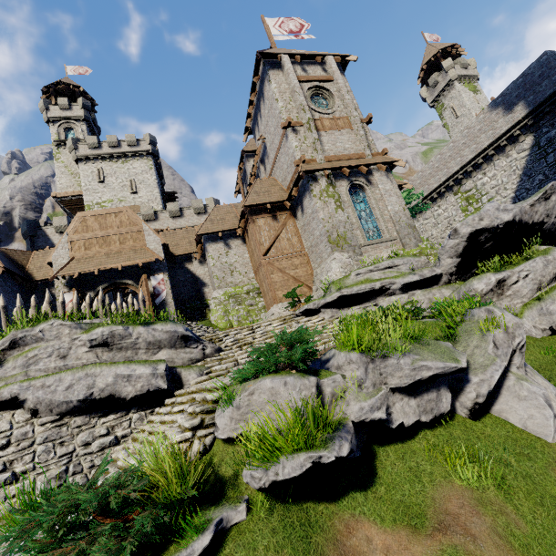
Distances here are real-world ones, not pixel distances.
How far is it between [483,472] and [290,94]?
2092cm

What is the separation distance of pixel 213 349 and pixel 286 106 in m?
15.7

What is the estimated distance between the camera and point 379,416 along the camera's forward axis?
553 centimetres

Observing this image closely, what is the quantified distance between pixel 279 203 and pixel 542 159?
18.2 meters

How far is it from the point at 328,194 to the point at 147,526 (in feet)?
51.9

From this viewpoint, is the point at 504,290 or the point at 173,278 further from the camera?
the point at 173,278

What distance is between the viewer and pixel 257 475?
4.50 meters

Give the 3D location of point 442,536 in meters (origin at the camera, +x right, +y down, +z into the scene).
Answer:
(2.52, 3.96, 4.48)

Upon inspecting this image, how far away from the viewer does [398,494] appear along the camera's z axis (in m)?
5.27

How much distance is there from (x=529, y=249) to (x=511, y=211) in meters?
2.29

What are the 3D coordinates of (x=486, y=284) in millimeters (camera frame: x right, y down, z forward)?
(8246, 267, 11497)

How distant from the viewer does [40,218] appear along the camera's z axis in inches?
3063

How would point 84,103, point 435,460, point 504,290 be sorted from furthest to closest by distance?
point 84,103 → point 504,290 → point 435,460

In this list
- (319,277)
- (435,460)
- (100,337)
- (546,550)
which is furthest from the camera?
(319,277)

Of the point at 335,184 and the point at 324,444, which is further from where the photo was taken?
the point at 335,184

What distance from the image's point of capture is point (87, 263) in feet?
59.2

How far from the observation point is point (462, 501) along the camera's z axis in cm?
495

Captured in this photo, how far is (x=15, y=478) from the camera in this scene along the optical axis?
8256 millimetres

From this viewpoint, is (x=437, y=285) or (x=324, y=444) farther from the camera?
(x=437, y=285)

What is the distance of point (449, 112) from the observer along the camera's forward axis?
1916 inches

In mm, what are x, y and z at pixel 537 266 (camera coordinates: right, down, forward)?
(10003, -443, 11184)

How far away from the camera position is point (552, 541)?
4402 millimetres

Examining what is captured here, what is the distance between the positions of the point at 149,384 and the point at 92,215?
14725 mm
